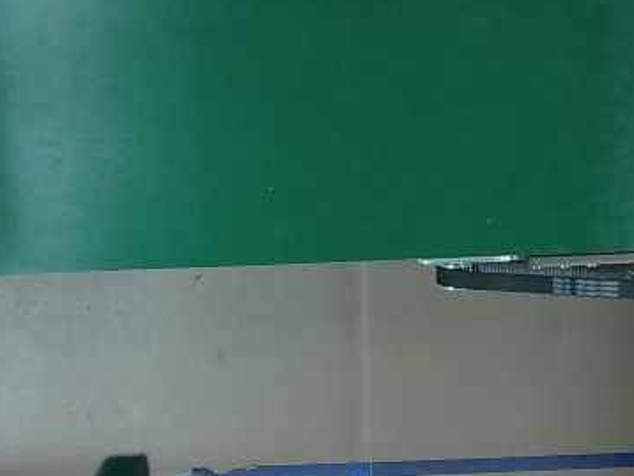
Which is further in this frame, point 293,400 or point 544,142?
point 293,400

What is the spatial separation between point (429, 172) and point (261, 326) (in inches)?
6.24

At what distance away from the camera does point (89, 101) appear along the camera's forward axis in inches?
15.35

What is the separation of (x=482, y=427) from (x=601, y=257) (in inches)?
6.13

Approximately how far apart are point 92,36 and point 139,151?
58 millimetres

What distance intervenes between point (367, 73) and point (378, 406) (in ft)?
0.73

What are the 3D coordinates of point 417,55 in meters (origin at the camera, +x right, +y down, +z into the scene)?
(0.048, -0.087, 0.384)

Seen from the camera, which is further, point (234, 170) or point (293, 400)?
point (293, 400)

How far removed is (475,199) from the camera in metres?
0.40

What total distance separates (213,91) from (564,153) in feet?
0.57

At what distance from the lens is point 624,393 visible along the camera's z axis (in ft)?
1.68

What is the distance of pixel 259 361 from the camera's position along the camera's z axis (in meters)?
0.51

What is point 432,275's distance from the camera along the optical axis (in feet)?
1.61

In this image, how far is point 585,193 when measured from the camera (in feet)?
1.32

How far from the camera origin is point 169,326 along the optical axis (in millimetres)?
500

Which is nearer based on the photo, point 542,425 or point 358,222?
point 358,222

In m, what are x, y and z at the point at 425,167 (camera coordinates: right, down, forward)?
(0.053, -0.035, 0.399)

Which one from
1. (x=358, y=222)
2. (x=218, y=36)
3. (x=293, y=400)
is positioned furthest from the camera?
(x=293, y=400)

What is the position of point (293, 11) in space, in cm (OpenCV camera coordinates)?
(-1.1, -10.6, 37.8)

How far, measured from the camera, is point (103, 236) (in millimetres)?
408

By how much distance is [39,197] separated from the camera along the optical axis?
0.40 m

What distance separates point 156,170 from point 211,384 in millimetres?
166

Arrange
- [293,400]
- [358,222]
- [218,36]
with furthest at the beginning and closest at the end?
1. [293,400]
2. [358,222]
3. [218,36]
